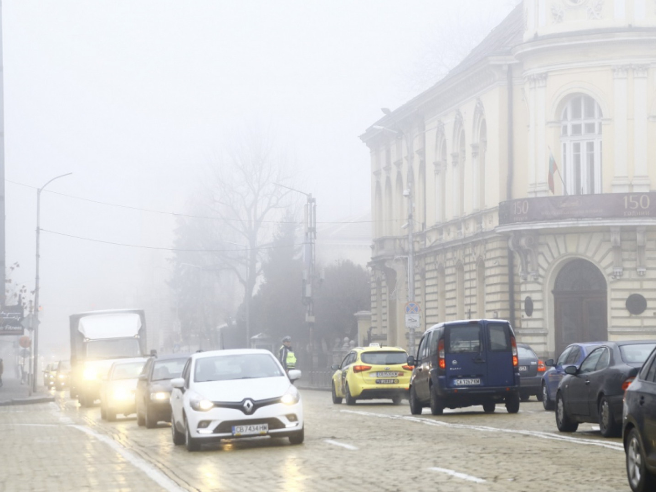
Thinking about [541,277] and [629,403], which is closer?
[629,403]

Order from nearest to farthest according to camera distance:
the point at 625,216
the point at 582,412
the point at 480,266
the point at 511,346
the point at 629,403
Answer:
the point at 629,403 → the point at 582,412 → the point at 511,346 → the point at 625,216 → the point at 480,266

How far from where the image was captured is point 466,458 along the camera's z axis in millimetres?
15760

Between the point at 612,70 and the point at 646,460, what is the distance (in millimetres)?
34731

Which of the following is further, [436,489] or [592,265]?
[592,265]

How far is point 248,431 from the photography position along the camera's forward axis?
60.7 feet

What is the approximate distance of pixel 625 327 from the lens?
43853 millimetres

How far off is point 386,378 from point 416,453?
16.1 m

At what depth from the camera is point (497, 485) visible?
41.9ft

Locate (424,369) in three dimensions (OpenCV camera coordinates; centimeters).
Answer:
(197, 252, 2730)

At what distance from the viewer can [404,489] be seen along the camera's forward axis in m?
12.7

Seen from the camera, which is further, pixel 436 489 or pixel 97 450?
pixel 97 450

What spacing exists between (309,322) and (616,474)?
51.1 m

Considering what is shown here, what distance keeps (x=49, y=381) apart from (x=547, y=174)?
42.1 meters

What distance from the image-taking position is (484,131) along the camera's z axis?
51293 millimetres

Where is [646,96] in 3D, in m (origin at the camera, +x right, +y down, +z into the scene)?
(10.60, -4.96, 44.50)

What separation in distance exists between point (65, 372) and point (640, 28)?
38011mm

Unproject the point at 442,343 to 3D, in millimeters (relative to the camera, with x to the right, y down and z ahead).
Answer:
(2270, 1927, 26543)

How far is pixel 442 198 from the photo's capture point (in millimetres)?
56990

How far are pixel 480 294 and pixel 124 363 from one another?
867 inches

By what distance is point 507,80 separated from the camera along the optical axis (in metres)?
48.8

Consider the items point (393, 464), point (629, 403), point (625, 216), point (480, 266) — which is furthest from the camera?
point (480, 266)

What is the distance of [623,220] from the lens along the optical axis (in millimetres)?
43511
